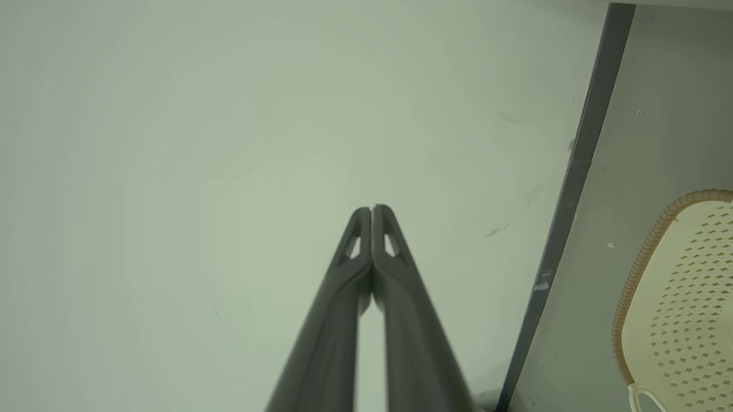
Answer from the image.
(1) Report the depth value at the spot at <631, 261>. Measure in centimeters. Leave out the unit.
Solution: 54.4
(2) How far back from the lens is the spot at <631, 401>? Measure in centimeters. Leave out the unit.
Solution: 38.6
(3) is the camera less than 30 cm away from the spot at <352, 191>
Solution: No.
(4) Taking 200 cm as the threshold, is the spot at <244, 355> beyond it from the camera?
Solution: No.
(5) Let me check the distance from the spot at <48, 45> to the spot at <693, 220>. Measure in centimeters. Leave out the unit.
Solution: 77.3
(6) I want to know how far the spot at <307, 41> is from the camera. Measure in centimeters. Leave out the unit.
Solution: 44.3
